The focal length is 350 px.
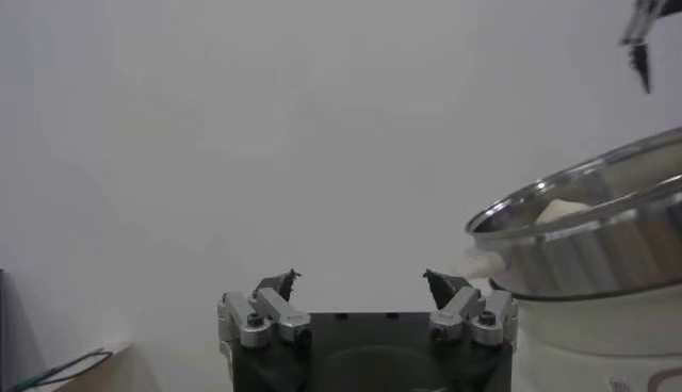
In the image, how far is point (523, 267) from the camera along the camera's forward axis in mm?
336

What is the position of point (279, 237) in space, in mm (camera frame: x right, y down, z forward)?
(-130, 82, 729)

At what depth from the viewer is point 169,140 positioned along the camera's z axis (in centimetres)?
73.5

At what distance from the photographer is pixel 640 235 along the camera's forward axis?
262mm

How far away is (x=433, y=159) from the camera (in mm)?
707

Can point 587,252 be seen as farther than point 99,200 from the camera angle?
No

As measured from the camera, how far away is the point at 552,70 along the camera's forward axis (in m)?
0.699

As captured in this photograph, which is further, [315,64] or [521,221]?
[315,64]

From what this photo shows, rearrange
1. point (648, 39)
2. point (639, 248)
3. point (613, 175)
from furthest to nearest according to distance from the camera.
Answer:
point (648, 39) > point (613, 175) > point (639, 248)

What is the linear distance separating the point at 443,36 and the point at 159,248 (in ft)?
2.420

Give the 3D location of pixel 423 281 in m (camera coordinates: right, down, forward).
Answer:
(0.166, 0.172, 0.718)

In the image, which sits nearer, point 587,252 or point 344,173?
point 587,252

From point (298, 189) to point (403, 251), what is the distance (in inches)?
9.82

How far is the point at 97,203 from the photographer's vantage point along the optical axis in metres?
0.750

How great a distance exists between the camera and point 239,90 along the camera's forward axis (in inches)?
28.48

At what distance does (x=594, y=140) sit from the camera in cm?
69.5

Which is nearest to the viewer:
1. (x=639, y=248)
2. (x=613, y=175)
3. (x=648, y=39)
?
(x=639, y=248)

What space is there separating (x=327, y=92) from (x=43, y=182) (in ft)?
2.136

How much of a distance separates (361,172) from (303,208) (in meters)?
0.141

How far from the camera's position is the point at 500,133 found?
70.1 centimetres

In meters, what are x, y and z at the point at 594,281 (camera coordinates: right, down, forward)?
(0.209, 0.070, 0.288)

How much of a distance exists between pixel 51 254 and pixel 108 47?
0.465 metres

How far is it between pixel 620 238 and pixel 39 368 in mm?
1085
